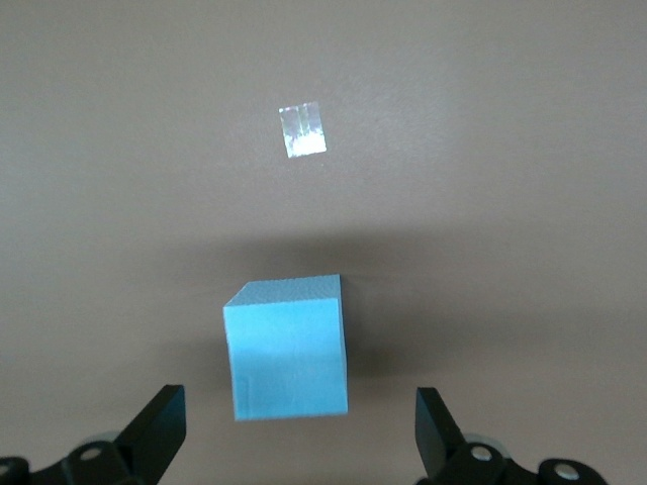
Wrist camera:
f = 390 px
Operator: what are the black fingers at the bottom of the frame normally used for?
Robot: They're for gripping and holding objects.
Operator: Depth reading at the surface at (57, 382)? A rough figure will do.
Robot: 267 mm
Operator: The surface at (438, 19) is how far from the camera? A rough figure will do.
Robot: 223 mm
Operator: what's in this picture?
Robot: A light blue block and a small shiny silver patch sit on a plain greyish surface, with two black gripper fingers at the bottom edge.
Operator: Where along the depth axis is the cube near (288, 349), counting from the camera? A rough figure will do.
Robot: 186 mm
Operator: Compute the depth of the surface at (212, 125) in camera coordinates. A rough figure will do.
Robot: 236 mm
